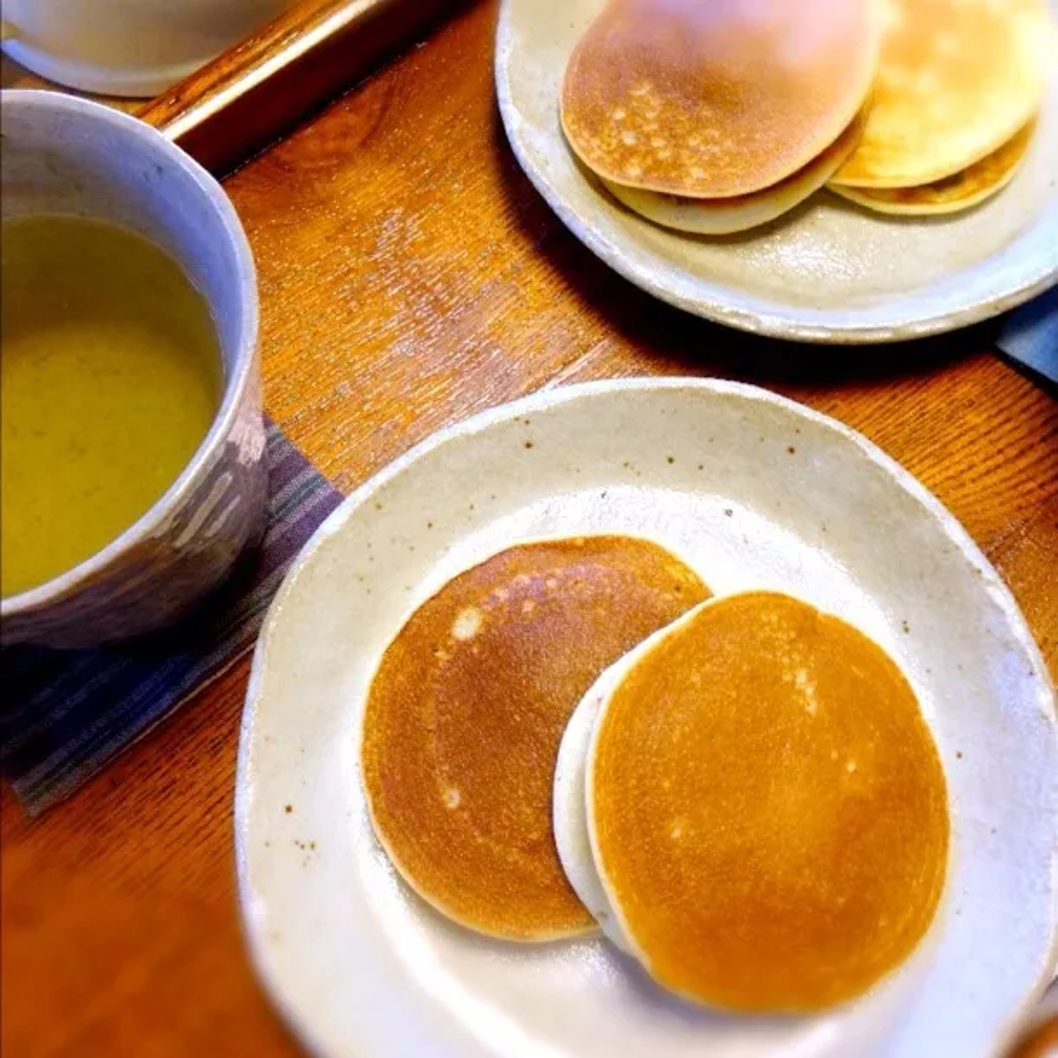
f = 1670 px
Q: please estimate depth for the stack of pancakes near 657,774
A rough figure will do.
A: about 362 mm
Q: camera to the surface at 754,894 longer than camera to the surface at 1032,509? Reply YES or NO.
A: NO
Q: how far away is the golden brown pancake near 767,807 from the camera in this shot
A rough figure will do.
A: about 360 mm
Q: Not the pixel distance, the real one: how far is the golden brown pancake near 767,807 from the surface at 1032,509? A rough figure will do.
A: about 111 mm
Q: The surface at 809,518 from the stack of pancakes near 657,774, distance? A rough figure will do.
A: about 80 mm
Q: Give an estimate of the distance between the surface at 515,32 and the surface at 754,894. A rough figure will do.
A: about 240 mm
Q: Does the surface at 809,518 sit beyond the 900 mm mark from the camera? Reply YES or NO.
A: NO
